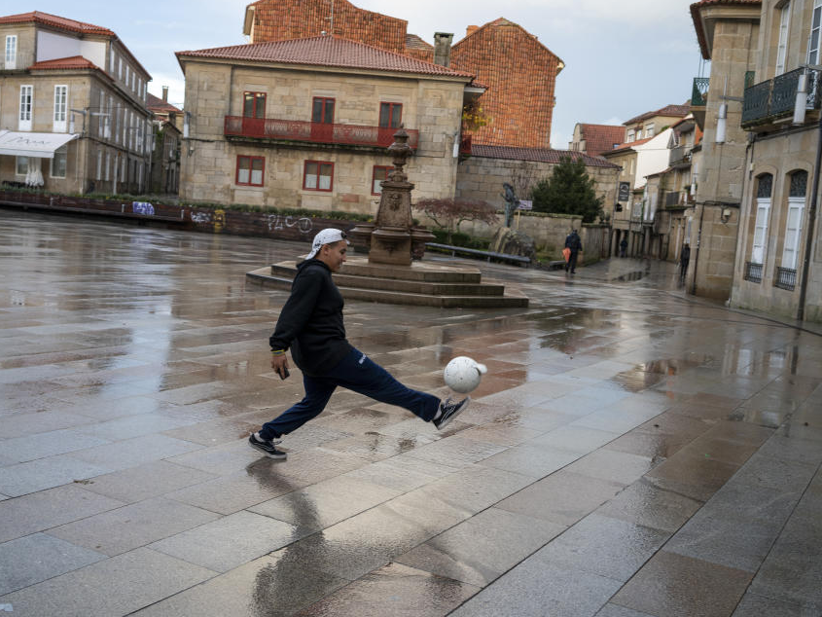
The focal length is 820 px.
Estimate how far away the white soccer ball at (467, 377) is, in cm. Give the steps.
Endpoints: (445, 366), (479, 383)
True size ~ 24.5 cm
Size in pixels = sqrt((479 - 445)**2 + (383 - 366)**2) = 38 px
Distance from the camera = focal length * true size / size in pixels = 820 * 24.5 / 38 = 528.7 cm
